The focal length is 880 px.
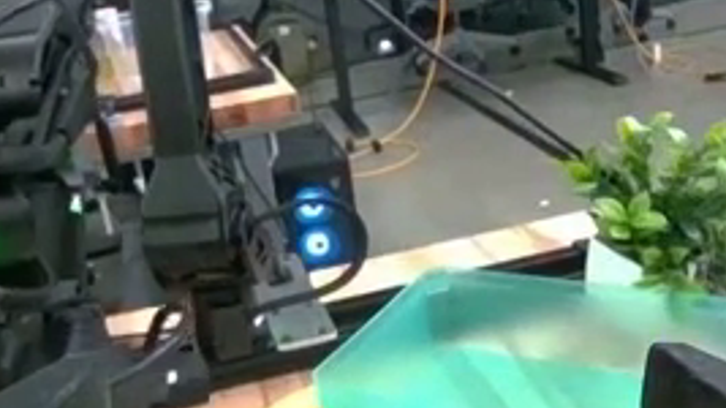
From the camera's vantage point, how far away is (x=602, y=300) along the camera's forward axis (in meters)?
0.649

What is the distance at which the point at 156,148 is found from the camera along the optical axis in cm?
64.5

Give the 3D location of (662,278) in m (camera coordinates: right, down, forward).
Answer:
(0.217, 0.055, 0.655)

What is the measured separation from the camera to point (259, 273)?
692mm

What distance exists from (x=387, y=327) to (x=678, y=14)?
15.860 ft

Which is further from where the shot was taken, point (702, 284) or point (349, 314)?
point (349, 314)

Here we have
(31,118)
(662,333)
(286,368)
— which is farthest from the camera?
(286,368)

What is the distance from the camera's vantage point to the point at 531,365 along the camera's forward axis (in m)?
0.673

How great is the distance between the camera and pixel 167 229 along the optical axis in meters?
0.642

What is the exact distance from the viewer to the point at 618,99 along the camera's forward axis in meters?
4.280

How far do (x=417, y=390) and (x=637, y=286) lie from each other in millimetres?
176

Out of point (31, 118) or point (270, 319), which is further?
point (270, 319)

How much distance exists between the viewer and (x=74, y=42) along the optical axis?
1.480 feet

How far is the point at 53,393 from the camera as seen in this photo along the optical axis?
0.292 feet

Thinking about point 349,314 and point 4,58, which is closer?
point 4,58

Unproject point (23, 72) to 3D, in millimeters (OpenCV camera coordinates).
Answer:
(-163, -63, 417)

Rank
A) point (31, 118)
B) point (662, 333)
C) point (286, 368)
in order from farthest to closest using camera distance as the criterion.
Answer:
point (286, 368)
point (662, 333)
point (31, 118)

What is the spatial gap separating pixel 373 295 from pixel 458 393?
15.8 centimetres

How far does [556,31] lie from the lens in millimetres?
4948

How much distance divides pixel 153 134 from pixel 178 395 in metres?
0.220

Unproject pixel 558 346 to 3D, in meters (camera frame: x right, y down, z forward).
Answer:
(0.147, 0.109, 0.676)

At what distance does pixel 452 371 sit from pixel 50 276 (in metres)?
0.353

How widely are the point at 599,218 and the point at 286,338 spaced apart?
261 millimetres
